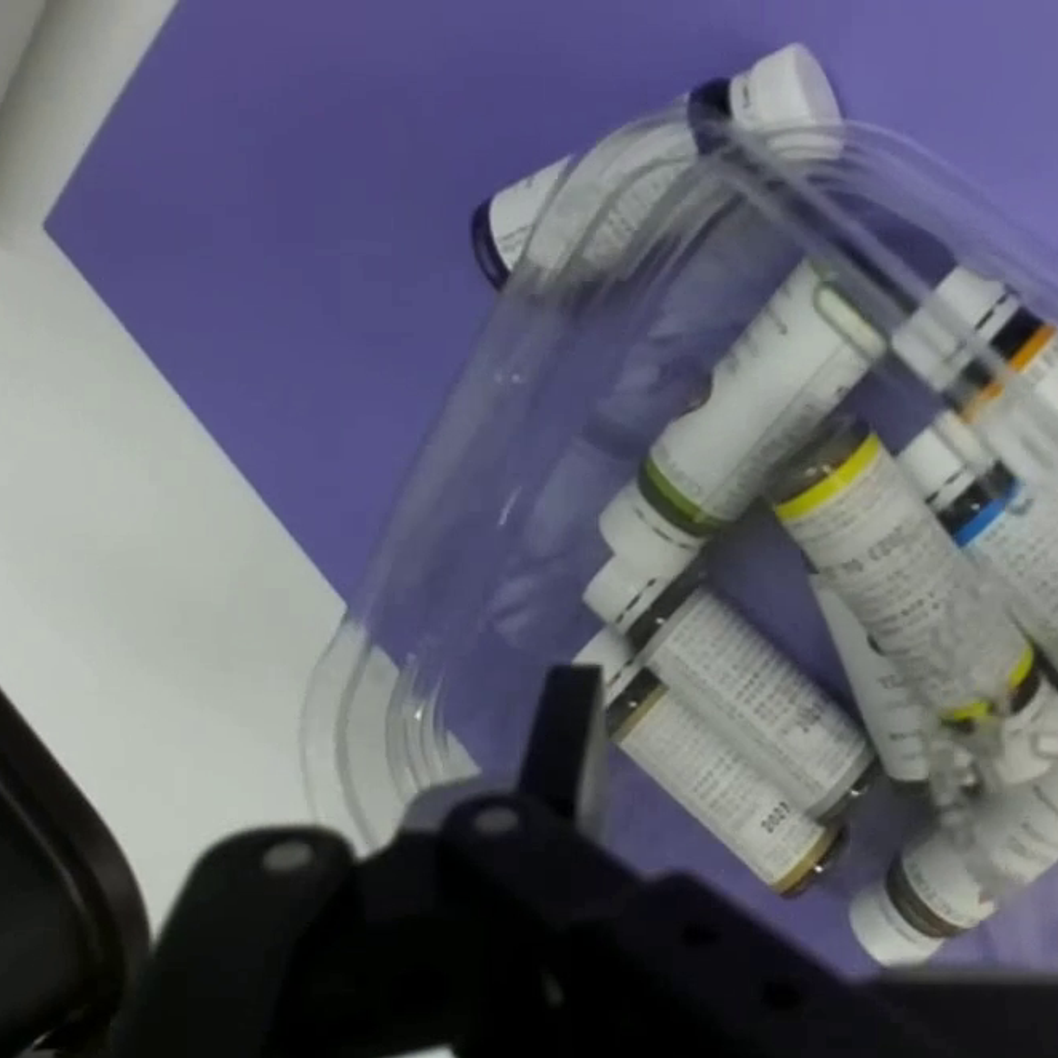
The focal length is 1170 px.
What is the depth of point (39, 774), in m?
0.415
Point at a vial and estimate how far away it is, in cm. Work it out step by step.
Location: (737, 681)
Opposite edges: (611, 560), (858, 796)
Apparent span = √((858 - 611)² + (796 - 560)²) = 342 px
Real span ≈ 7.7 cm
Depth = focal length · real span / apparent span = 1170 · 7.7 / 342 = 26.3 cm
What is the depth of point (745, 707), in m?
0.266
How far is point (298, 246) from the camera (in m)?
0.294
